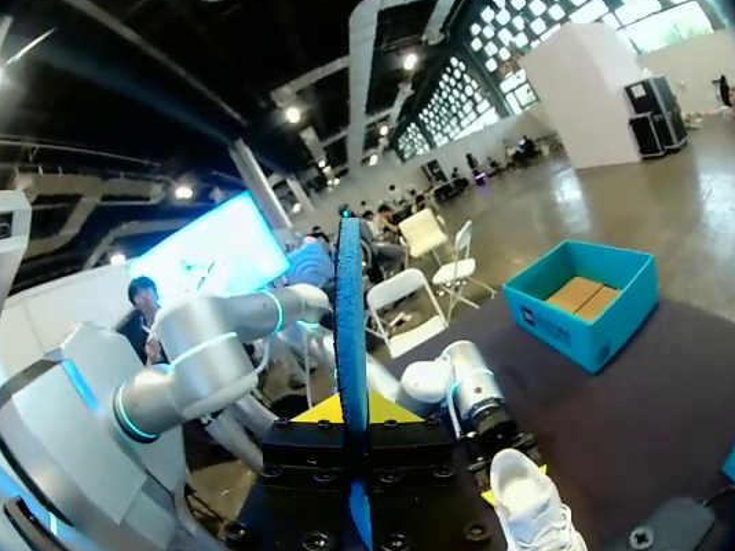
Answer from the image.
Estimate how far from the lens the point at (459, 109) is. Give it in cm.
673.1 cm.
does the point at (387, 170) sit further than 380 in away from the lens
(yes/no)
No.
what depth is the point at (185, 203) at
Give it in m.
6.008 m.
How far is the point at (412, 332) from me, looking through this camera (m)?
1.853 m.
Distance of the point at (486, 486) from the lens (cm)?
36.1 cm.
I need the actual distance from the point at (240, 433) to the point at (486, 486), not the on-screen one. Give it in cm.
152.4 cm.
